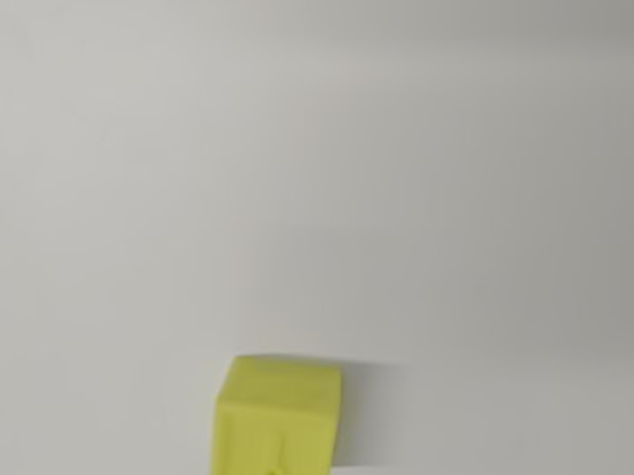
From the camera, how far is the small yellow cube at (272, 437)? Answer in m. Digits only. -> 0.407
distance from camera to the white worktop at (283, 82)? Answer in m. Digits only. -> 0.417
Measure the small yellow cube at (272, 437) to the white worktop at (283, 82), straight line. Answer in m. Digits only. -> 0.159
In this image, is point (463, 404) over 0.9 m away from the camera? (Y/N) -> N.
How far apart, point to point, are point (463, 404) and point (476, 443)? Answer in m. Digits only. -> 0.022
